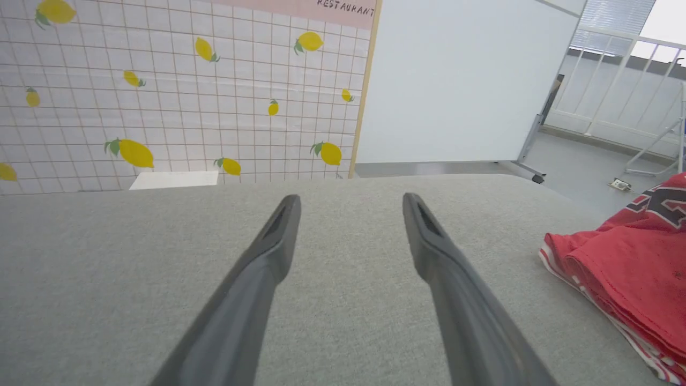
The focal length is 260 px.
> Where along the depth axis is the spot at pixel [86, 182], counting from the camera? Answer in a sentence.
The z-distance from the camera to the spot at pixel [86, 182] is 29.0 inches.
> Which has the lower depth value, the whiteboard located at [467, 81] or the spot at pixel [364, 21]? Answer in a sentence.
Between the whiteboard located at [467, 81] and the spot at pixel [364, 21], the lens is nearest to the spot at pixel [364, 21].
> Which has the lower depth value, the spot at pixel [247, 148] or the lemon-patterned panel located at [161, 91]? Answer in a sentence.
Of the spot at pixel [247, 148] and the lemon-patterned panel located at [161, 91], the camera is closer to the lemon-patterned panel located at [161, 91].
